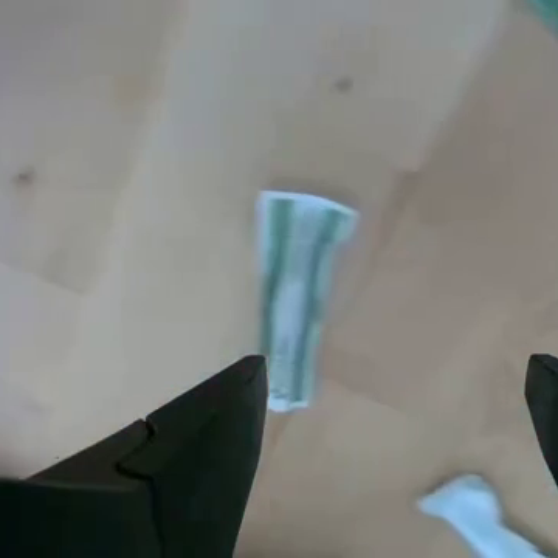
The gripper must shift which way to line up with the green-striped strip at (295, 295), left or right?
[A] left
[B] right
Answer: [A]
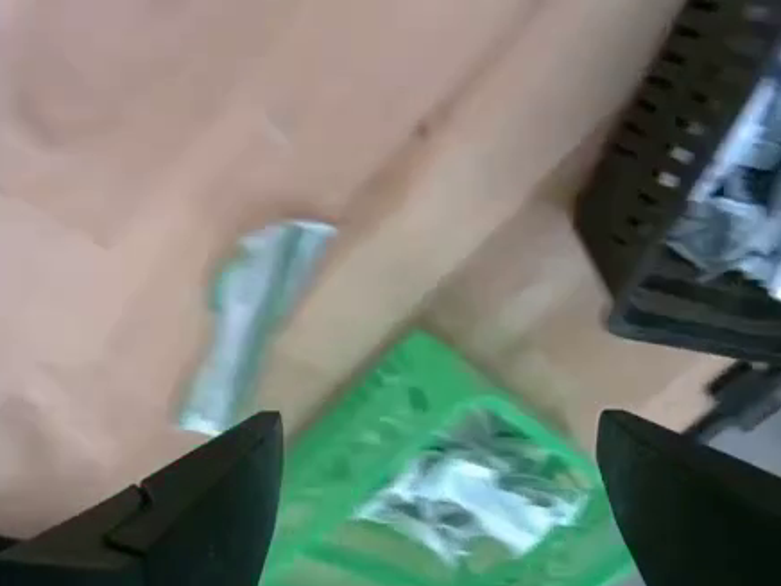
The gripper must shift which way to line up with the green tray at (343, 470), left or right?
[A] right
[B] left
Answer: [B]
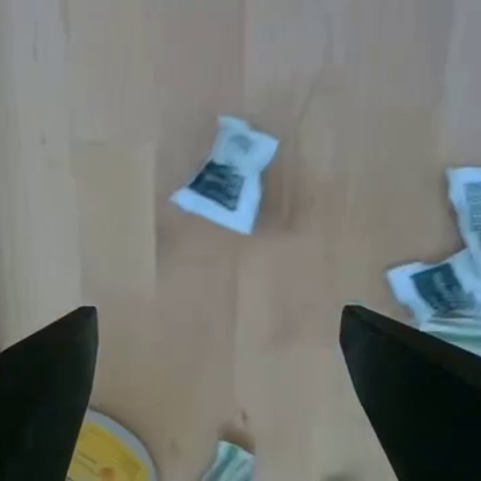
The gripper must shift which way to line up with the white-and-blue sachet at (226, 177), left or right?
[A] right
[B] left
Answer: [A]
